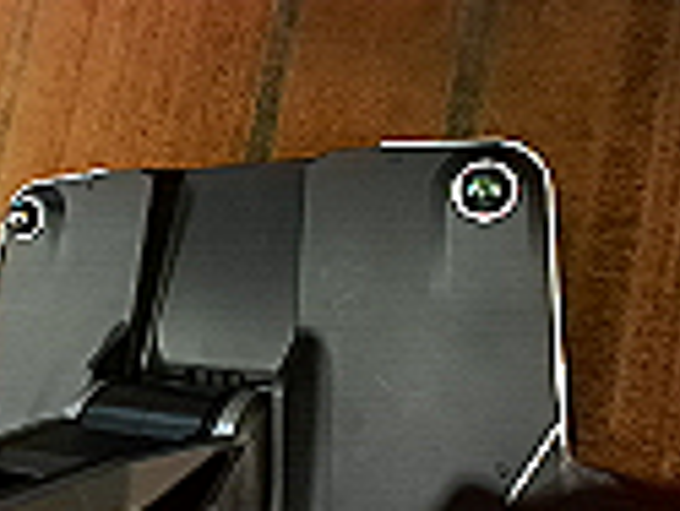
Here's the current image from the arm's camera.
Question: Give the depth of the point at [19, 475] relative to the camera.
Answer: 298 millimeters

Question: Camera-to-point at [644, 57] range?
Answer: 662 millimeters

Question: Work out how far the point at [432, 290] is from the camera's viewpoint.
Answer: 432 millimeters

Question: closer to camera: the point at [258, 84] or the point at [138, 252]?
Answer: the point at [138, 252]

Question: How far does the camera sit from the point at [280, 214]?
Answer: 535 millimeters

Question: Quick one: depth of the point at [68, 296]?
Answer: 555 millimeters

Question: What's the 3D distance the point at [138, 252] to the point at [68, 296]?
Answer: 103 millimeters

